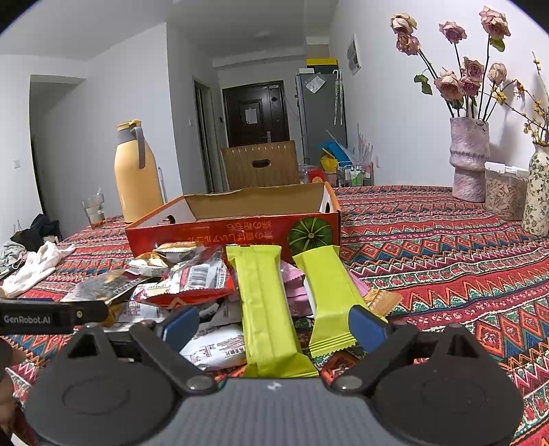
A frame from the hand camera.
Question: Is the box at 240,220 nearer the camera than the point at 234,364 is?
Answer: No

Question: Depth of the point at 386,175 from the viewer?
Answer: 166.6 centimeters

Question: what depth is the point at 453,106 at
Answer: 47.8 centimeters

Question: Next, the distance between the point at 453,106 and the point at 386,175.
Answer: 123.8 centimeters

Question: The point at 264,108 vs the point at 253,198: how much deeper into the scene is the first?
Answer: 379.9 centimeters

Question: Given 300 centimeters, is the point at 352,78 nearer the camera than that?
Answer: Yes

